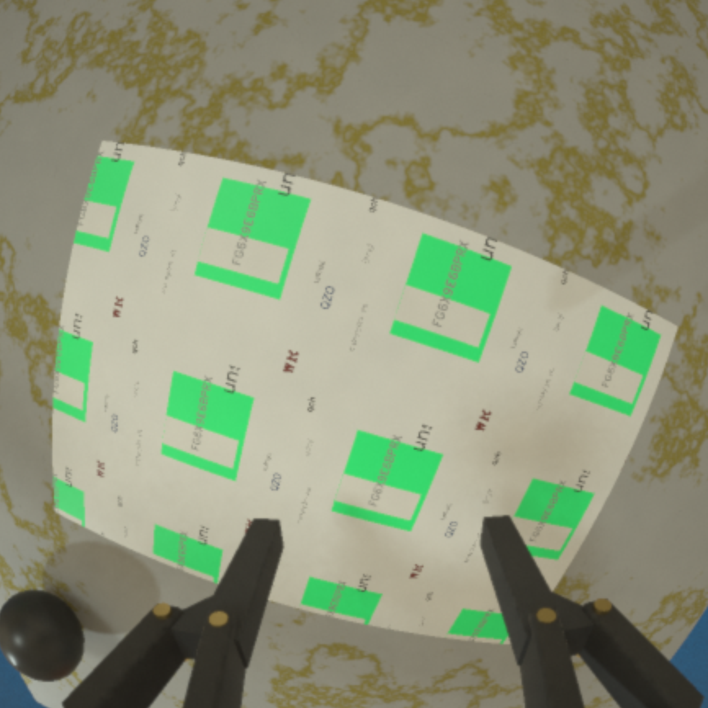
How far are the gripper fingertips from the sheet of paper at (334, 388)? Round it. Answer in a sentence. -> The sheet of paper at (334, 388) is 7 centimeters away.
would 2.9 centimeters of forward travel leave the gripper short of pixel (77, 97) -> yes
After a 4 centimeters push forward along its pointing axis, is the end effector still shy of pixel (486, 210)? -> yes
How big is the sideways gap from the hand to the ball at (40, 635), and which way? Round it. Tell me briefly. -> Roughly 21 centimeters left.
